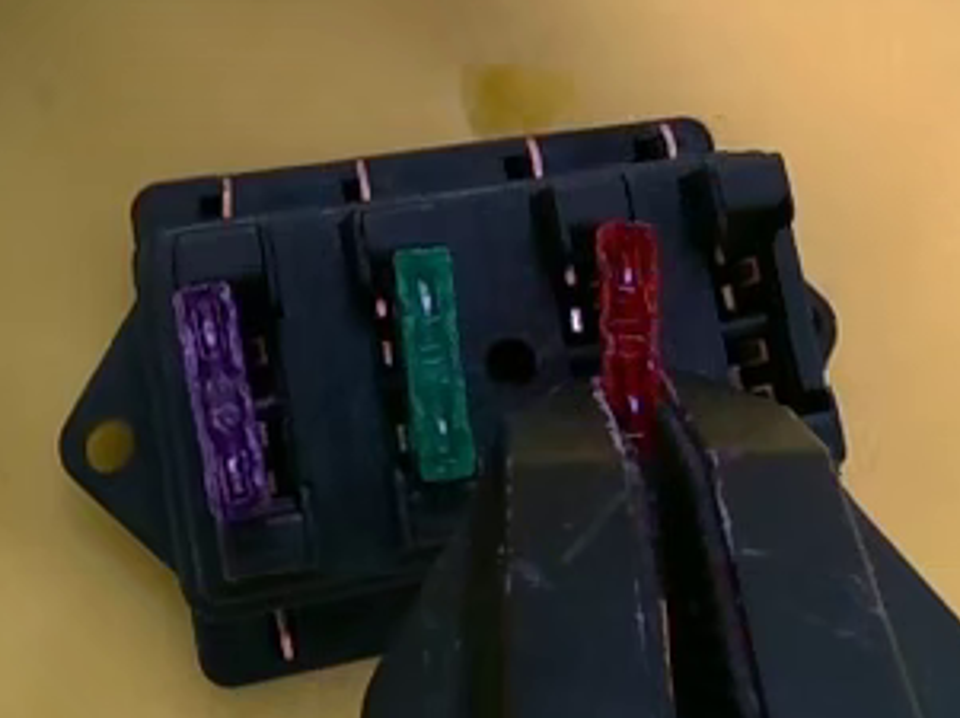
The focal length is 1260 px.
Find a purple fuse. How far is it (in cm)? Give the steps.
Pixel: (221, 410)
Edges: (203, 286), (246, 519)
Apparent size = sqrt((246 - 203)^2 + (519 - 286)^2) = 237 px
Actual size: about 2.3 cm
Depth = focal length * actual size / apparent size = 1260 * 2.3 / 237 = 12.2 cm
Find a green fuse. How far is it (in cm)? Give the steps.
Pixel: (435, 362)
Edges: (420, 246), (444, 484)
Apparent size = sqrt((444 - 420)^2 + (484 - 246)^2) = 239 px
Actual size: about 2.4 cm
Depth = focal length * actual size / apparent size = 1260 * 2.4 / 239 = 12.7 cm
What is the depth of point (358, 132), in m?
0.15
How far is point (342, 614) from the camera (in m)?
0.13
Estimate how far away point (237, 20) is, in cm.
14.7
